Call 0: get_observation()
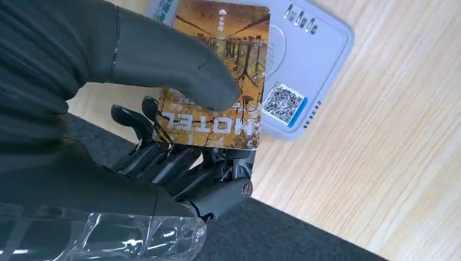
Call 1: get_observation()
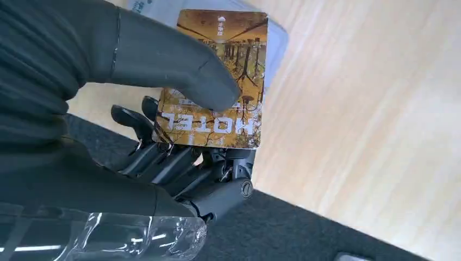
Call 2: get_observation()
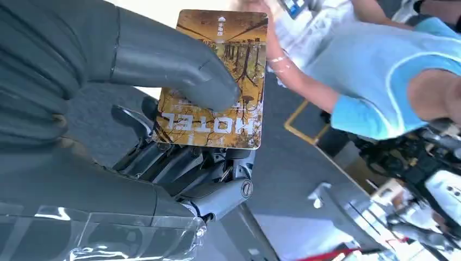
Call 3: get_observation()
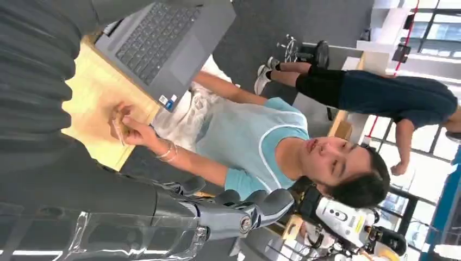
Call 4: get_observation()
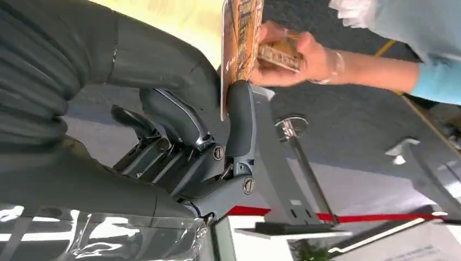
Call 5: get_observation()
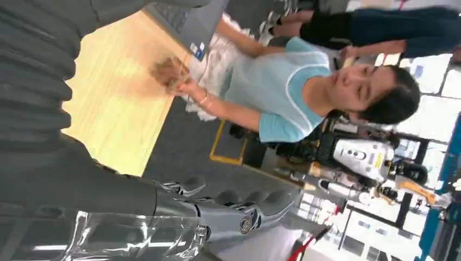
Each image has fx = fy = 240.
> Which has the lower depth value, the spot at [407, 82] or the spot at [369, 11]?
The spot at [407, 82]
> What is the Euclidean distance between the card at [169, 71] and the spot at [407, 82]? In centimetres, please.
Around 62.3 cm
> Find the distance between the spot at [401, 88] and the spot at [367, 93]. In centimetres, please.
Around 8.1 cm
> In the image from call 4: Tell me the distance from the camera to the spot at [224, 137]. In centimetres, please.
Around 205.3 cm
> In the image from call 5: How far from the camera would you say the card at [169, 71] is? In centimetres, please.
Around 55.4 cm
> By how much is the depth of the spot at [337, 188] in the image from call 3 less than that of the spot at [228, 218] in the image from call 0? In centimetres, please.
42.1 cm
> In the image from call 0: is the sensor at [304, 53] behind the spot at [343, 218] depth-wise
No
